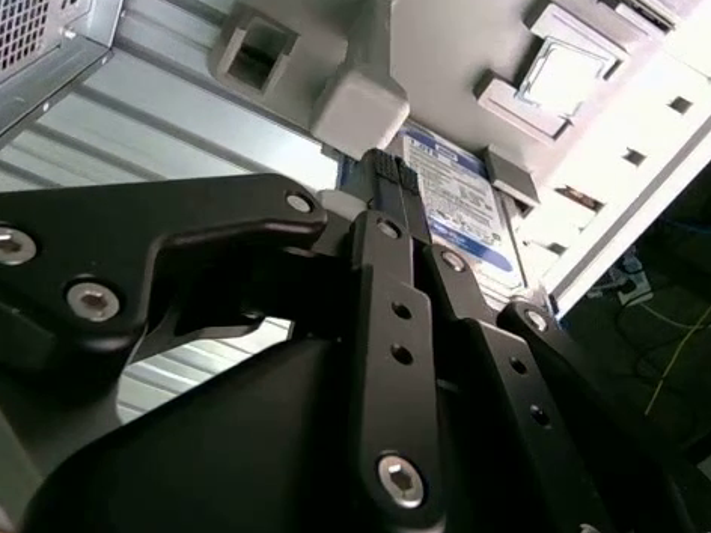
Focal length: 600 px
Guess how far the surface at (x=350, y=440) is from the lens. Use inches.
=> 2.7 inches
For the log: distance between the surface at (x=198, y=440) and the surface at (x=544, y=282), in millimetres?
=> 399 millimetres
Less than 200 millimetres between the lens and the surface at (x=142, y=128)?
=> no
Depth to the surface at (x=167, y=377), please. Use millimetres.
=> 515 millimetres
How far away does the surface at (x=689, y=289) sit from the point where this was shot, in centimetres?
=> 139.7 centimetres
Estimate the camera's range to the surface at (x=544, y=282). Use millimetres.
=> 436 millimetres
